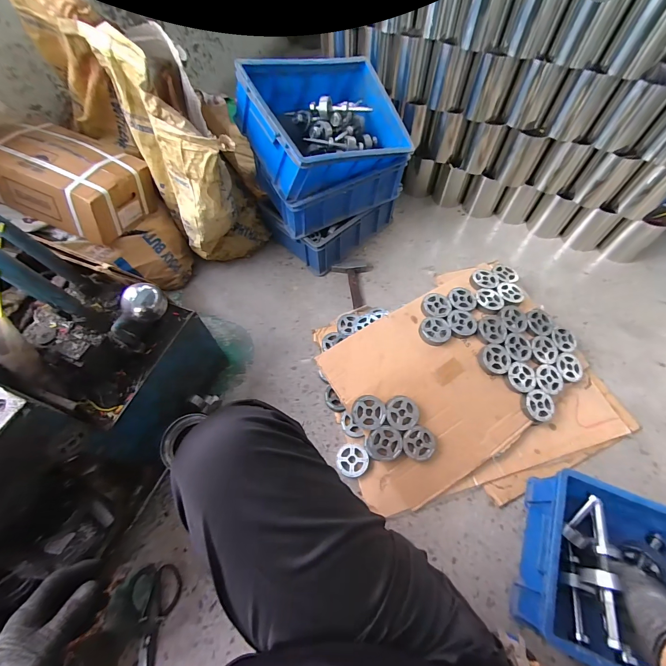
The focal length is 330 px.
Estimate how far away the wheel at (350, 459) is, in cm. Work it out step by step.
Edge pixels: (353, 443), (353, 478)
Physical size ≈ 8.6 cm
Size in the image = 478 - 443 = 35 px
Depth = focal length · physical size / size in the image = 330 · 8.6 / 35 = 81.1 cm
